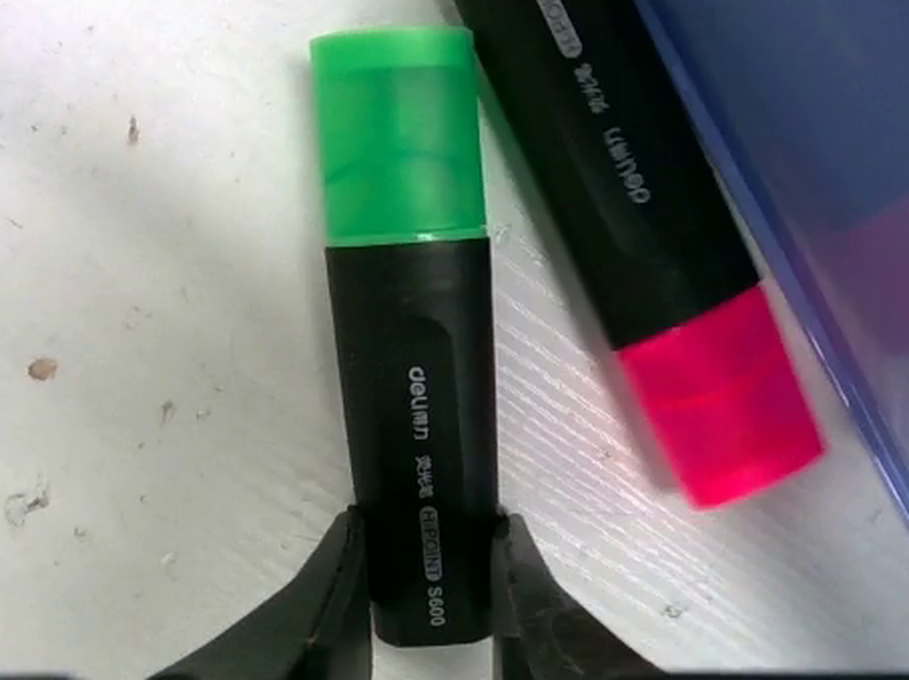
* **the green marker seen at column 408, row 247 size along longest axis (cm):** 10.4
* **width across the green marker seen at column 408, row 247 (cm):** 2.7
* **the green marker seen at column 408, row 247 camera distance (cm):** 12.6
